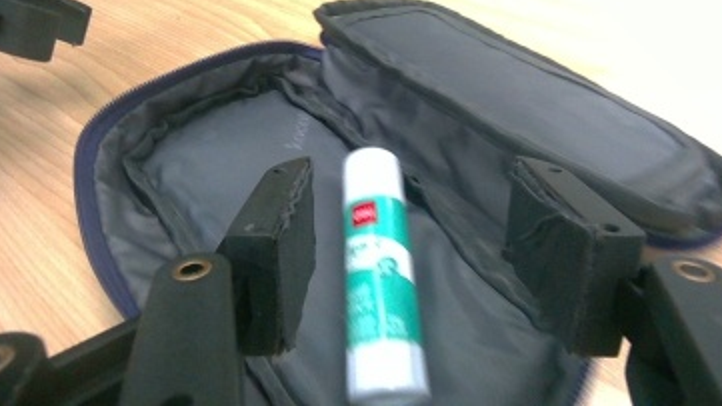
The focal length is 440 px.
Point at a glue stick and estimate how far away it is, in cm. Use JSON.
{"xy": [387, 361], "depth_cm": 13.1}
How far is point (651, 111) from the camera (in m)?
0.236
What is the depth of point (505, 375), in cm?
14.6
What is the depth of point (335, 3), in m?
0.261
